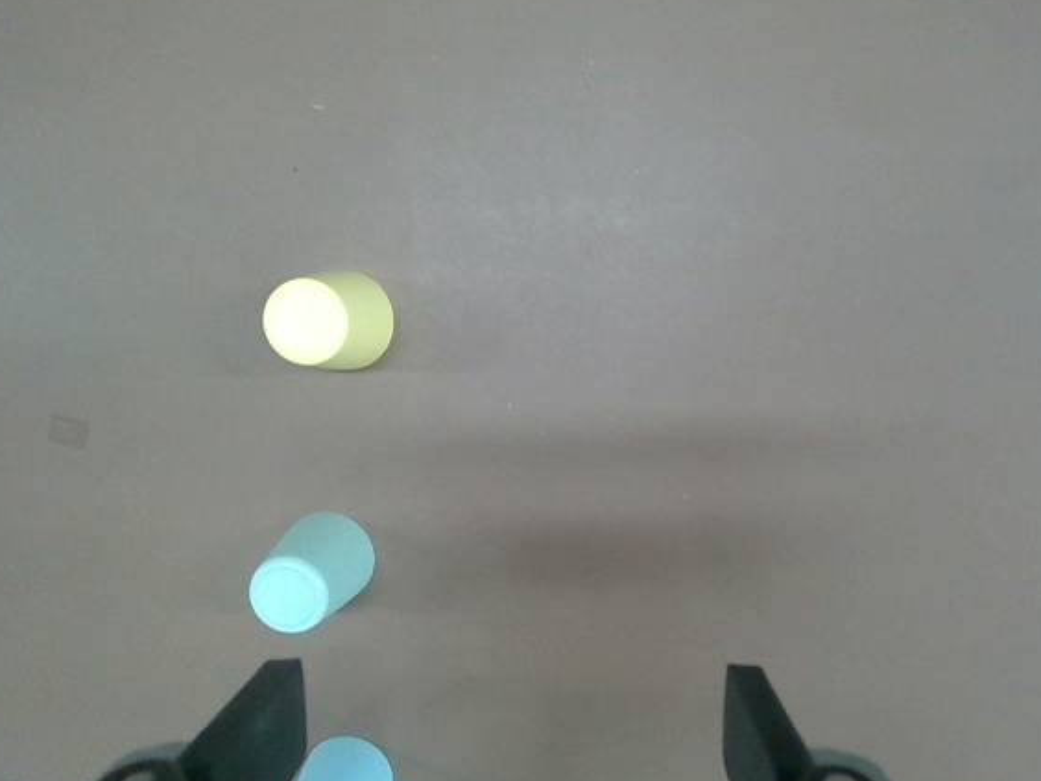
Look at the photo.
Width of the light blue cup @ column 316, row 569 please.
=> Around 6.6 centimetres.
Depth reading at the light blue cup @ column 316, row 569?
=> Around 49.9 centimetres.
How long is it, the light blue cup @ column 316, row 569?
=> Around 9.8 centimetres.
